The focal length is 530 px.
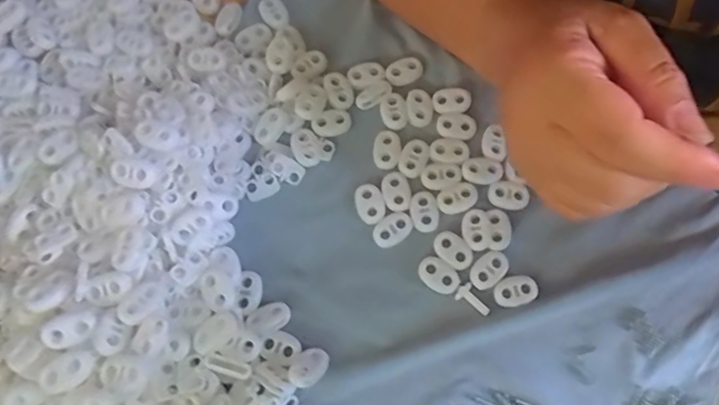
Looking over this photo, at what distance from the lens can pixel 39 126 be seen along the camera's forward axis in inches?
11.77

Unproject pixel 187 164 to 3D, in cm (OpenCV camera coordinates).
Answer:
(-8.7, -2.0, 28.1)

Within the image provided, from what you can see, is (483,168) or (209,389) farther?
(483,168)

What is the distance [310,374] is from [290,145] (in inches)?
4.80

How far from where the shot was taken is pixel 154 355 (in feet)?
0.819

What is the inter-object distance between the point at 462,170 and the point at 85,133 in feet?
0.660

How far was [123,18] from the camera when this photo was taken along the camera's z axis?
327mm

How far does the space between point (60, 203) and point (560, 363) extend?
0.869 feet

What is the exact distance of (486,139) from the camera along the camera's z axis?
0.967ft

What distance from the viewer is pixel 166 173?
27.8cm

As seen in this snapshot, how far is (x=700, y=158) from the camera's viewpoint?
0.175m

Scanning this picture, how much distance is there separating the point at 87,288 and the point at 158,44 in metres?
0.145

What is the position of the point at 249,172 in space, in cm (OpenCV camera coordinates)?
(-6.0, -1.7, 29.8)

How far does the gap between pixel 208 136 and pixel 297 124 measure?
4.9 centimetres

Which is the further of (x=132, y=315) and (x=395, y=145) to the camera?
(x=395, y=145)

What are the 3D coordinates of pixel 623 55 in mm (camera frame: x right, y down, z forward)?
(103, -57, 197)

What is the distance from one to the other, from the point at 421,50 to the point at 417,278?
0.446 ft

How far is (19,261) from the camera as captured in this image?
27.8cm

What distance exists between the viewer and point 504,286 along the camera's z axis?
0.271 meters

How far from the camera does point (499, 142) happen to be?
11.56 inches
